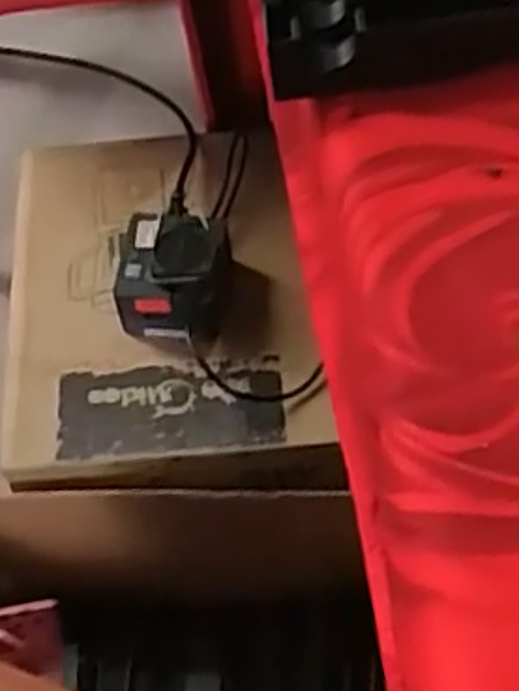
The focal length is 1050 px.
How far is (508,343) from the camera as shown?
36.0cm

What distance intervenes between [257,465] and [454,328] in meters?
0.373

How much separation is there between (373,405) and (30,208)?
622mm

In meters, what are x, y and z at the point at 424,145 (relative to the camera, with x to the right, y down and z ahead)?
(0.065, -0.077, 0.426)

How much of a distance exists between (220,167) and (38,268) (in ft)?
0.595

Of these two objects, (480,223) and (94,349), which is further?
(94,349)

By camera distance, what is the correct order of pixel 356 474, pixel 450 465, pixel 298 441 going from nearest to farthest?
pixel 450 465 → pixel 356 474 → pixel 298 441

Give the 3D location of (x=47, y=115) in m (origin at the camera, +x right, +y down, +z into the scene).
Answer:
(-0.263, -0.281, 1.348)

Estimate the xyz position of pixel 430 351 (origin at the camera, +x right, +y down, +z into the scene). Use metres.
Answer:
(0.058, 0.002, 0.361)

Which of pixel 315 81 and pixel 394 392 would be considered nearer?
pixel 394 392

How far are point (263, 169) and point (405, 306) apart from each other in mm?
525

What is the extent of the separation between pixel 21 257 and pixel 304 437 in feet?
0.994

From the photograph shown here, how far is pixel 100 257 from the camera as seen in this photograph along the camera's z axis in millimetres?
845

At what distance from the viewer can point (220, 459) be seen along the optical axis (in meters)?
0.721

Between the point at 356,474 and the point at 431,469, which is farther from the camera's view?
the point at 356,474

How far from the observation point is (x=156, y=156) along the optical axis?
37.04 inches

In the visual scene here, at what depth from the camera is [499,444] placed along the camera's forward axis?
0.337 m

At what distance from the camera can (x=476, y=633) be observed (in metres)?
0.301

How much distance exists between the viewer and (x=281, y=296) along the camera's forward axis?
0.828 metres

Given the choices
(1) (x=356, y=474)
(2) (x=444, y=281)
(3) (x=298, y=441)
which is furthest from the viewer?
(3) (x=298, y=441)

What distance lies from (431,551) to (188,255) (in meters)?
0.480

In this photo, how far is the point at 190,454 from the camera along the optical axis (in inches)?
28.40

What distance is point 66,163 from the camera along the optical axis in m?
0.939
